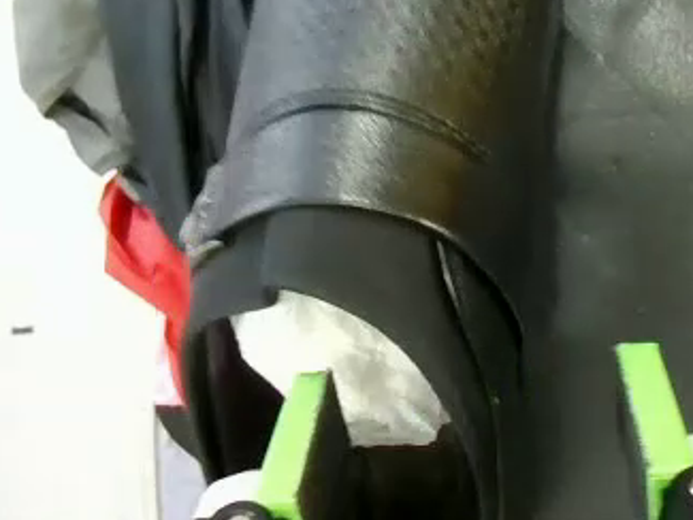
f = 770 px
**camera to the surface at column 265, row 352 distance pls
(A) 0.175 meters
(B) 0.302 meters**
(A) 0.175 meters

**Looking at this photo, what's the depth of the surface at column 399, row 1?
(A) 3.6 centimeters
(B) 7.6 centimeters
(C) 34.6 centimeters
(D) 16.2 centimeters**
(D) 16.2 centimeters

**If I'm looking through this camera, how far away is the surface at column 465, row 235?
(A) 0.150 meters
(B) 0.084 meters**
(A) 0.150 meters

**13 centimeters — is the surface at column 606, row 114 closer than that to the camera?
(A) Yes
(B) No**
(B) No

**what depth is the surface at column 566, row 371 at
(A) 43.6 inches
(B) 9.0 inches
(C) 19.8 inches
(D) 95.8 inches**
(B) 9.0 inches

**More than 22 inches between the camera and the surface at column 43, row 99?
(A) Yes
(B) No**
(A) Yes

